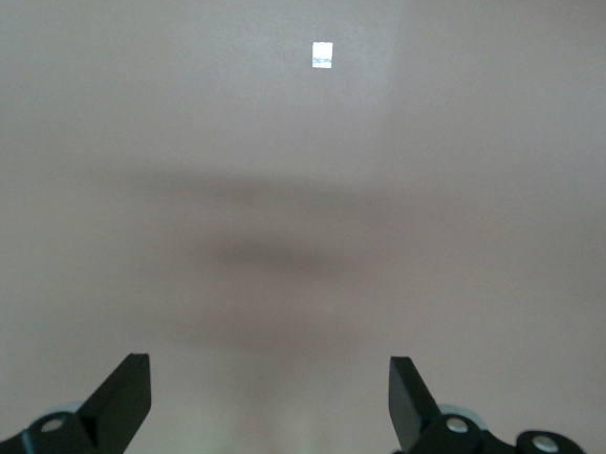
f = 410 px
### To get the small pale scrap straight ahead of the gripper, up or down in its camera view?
Up.

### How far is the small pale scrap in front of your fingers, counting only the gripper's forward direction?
13.9 in.

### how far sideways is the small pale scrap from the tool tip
1.6 in right.

